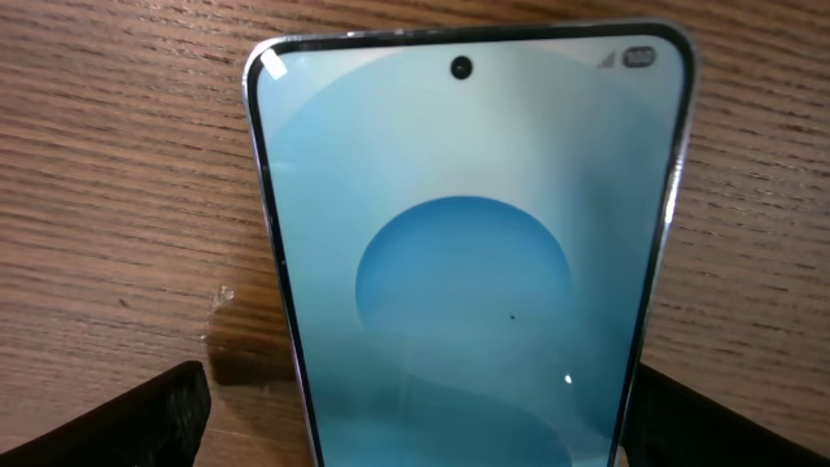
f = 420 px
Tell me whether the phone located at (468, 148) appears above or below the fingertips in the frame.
above
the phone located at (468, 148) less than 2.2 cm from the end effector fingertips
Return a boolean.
false
